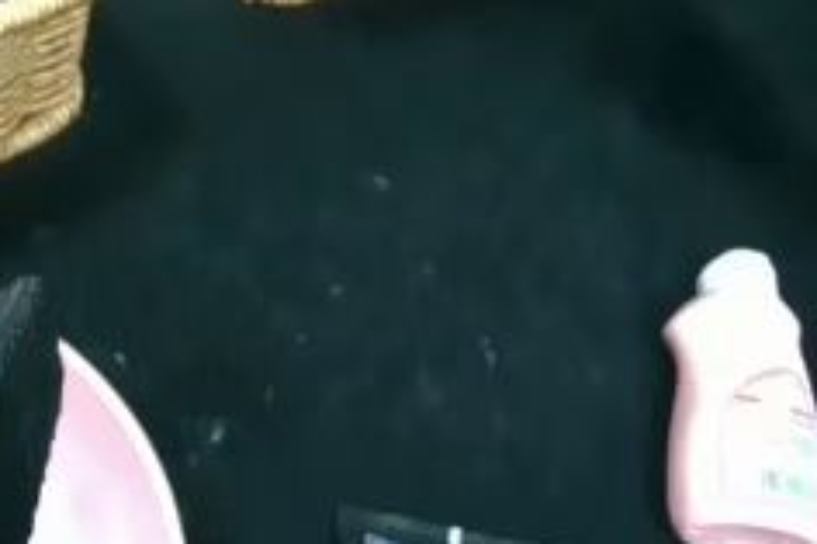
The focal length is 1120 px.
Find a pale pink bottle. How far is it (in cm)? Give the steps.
Position in the image: (752, 479)
Opposite edges: (678, 408), (813, 406)
Apparent span = √((813 - 678)² + (408 - 406)²) = 135 px
True span ≈ 4.6 cm
Distance from the camera = focal length × true span / apparent span = 1120 × 4.6 / 135 = 38.2 cm
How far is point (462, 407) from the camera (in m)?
0.360
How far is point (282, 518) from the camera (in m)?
0.320
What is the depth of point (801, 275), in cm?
44.5
